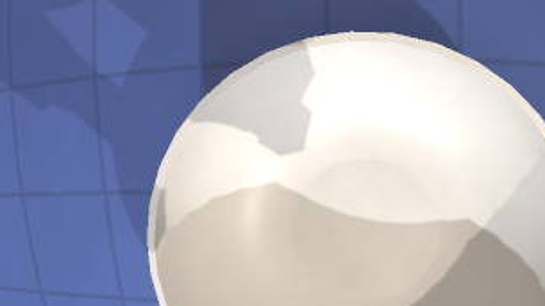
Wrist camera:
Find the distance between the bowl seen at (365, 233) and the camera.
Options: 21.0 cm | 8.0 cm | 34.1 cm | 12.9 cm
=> 21.0 cm
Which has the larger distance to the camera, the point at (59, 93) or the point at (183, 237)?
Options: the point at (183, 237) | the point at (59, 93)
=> the point at (59, 93)
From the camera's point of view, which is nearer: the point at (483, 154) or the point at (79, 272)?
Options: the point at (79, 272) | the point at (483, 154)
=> the point at (483, 154)
